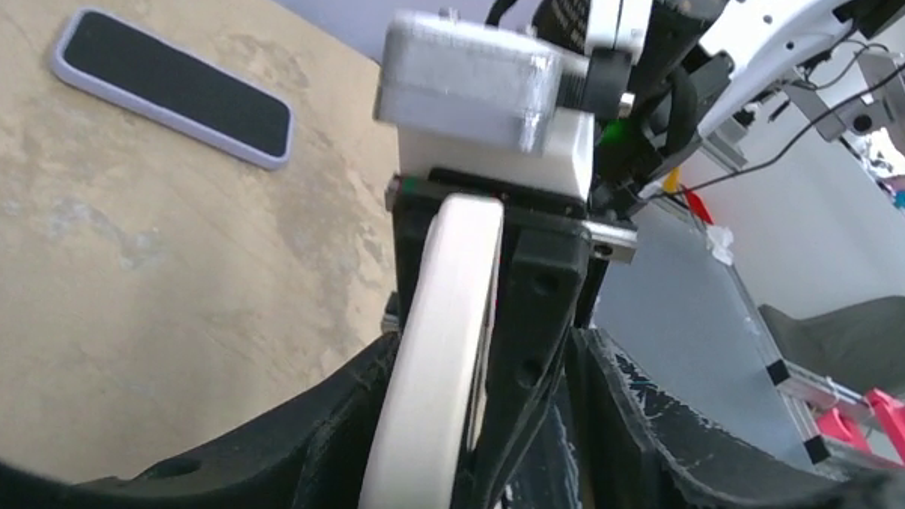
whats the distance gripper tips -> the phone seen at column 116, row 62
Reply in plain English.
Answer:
The phone seen at column 116, row 62 is 39.5 cm away.
